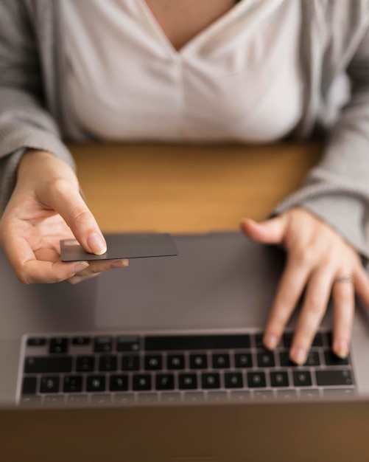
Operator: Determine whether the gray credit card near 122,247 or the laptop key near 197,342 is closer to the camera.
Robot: gray credit card
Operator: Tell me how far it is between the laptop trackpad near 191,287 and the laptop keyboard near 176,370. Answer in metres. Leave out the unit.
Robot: 0.083
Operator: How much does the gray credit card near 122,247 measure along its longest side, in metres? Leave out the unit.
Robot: 0.078
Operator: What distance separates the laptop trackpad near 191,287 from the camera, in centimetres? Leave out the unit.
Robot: 68.8
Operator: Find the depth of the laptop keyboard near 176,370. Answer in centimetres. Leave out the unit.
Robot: 63.9
